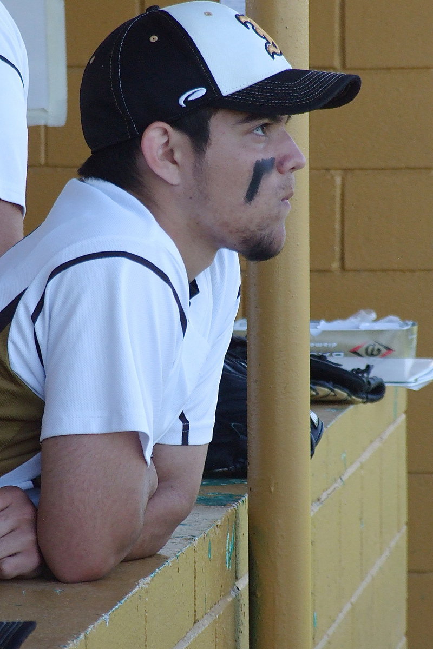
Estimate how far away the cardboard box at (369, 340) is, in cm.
639.2
